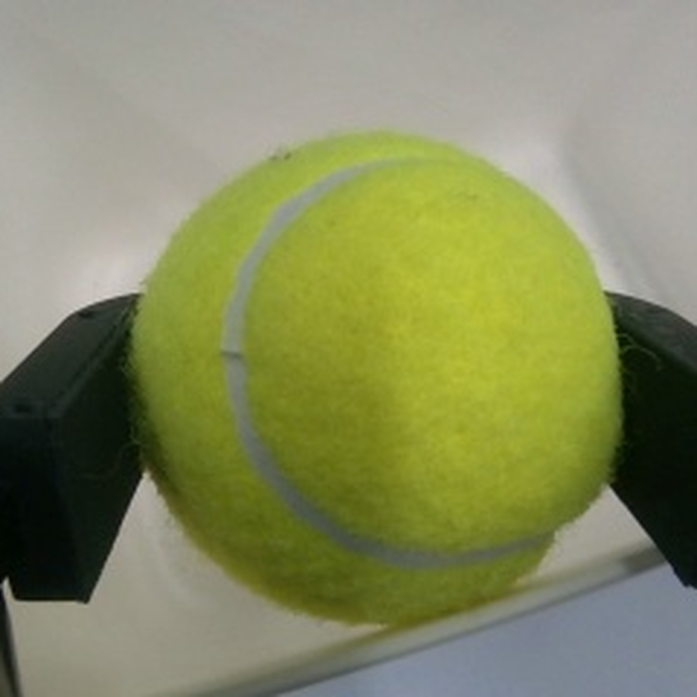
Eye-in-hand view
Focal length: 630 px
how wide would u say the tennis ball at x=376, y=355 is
6.4 cm
